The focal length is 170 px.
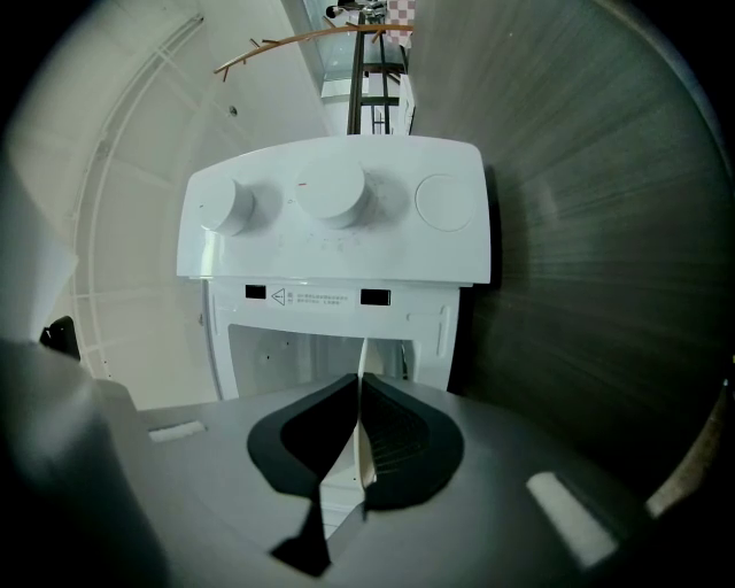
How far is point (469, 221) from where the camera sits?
0.088 m

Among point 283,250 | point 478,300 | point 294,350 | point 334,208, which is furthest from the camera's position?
point 294,350

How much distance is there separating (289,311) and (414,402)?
0.363 feet

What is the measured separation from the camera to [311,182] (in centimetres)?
7.6

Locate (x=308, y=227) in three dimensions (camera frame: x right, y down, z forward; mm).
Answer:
(-32, -36, 95)

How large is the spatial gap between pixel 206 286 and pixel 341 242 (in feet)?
0.506

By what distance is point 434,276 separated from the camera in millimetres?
92

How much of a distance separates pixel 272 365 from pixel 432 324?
25.8cm

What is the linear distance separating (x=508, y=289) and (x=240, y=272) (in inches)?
6.96

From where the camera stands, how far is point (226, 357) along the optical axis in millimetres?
143

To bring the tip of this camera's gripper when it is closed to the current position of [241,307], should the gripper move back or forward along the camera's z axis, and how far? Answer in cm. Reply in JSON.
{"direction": "forward", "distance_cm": 3.2}

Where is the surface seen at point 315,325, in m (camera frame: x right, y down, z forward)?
(-0.038, 0.028, 0.134)

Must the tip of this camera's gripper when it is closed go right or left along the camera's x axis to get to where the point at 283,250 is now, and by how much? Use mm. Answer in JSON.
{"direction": "left", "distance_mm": 41}

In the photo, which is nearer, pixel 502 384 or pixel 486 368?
pixel 502 384

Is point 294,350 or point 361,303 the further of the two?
point 294,350

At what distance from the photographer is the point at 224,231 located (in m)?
0.091

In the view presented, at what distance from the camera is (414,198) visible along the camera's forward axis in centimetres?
9.0

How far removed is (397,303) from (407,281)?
0.091 ft

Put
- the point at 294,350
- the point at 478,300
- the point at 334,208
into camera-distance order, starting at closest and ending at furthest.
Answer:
the point at 334,208, the point at 478,300, the point at 294,350

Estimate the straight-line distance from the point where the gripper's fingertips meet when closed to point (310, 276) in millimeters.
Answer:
66

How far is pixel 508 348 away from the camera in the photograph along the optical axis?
0.088 m

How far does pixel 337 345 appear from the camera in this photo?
1.314 feet

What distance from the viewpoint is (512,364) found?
8.2cm

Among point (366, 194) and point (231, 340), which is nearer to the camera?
point (366, 194)

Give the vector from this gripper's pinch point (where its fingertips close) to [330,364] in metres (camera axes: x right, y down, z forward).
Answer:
(-0.074, 0.129, 0.298)

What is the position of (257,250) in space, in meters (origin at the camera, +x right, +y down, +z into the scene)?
(-0.067, -0.025, 0.099)
